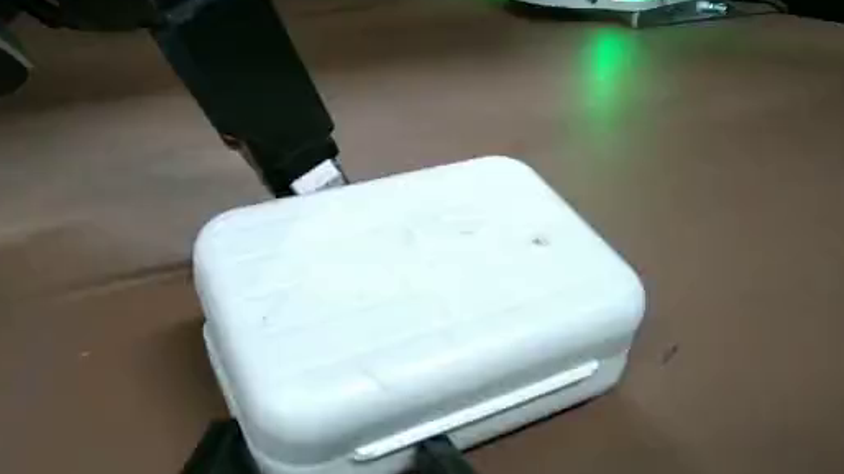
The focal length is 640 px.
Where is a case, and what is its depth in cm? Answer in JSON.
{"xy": [391, 312], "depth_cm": 14.6}
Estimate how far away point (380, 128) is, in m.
0.378
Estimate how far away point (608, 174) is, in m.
0.316
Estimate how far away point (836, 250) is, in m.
0.250
